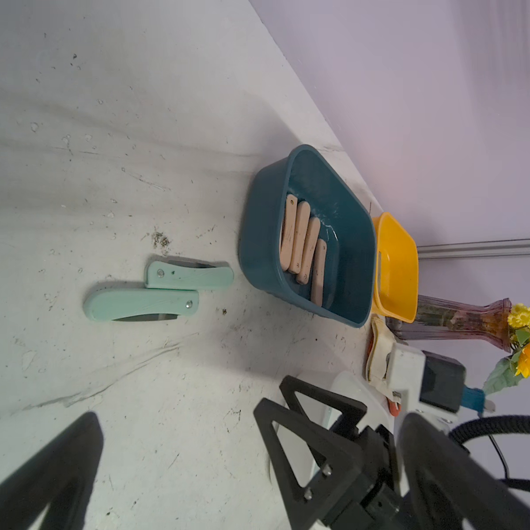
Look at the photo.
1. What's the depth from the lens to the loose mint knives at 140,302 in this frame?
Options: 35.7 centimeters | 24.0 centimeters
24.0 centimeters
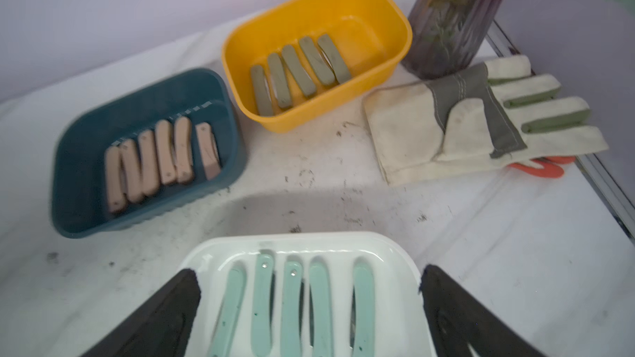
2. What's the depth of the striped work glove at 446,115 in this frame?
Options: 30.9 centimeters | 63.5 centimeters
30.9 centimeters
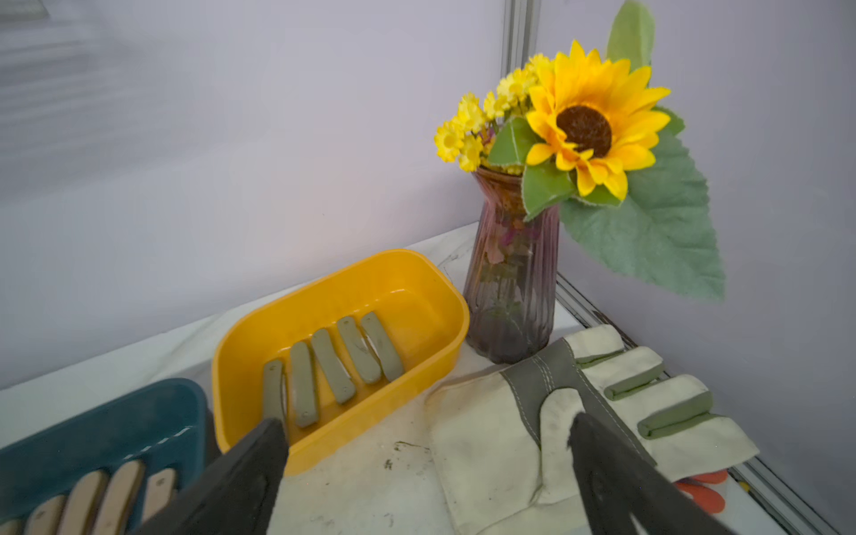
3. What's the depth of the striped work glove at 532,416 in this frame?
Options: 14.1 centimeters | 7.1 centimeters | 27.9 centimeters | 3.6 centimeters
27.9 centimeters
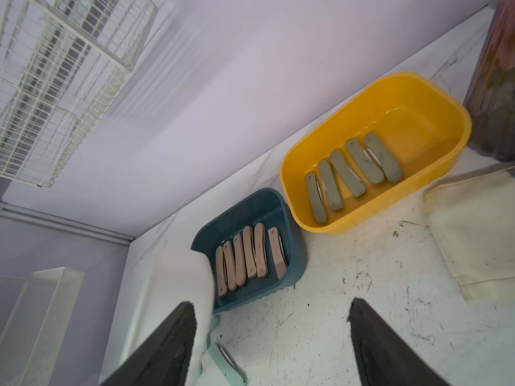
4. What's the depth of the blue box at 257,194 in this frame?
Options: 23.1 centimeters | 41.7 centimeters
41.7 centimeters
